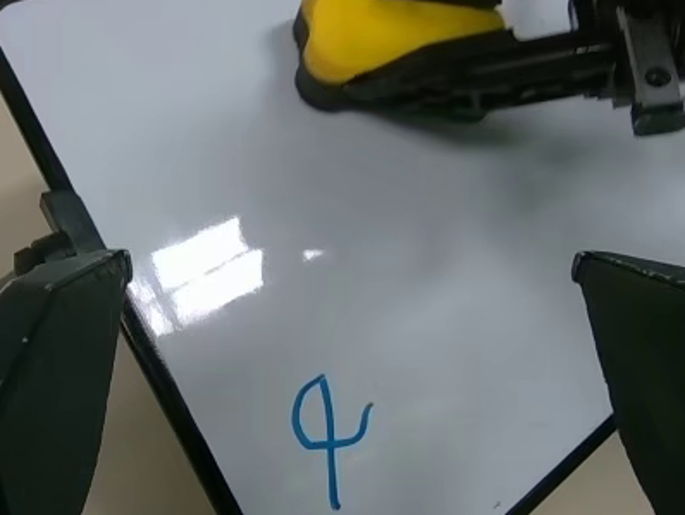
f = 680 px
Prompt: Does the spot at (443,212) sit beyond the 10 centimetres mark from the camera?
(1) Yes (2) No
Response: (1)

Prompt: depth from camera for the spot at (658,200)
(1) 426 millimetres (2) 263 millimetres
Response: (2)

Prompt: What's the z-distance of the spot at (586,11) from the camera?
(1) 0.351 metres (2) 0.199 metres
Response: (2)

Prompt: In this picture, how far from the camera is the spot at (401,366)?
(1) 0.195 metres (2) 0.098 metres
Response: (1)

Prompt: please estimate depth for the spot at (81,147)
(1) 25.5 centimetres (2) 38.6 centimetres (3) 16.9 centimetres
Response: (3)

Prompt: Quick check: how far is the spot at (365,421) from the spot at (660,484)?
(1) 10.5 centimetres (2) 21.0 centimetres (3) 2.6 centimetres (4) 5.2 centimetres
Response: (1)

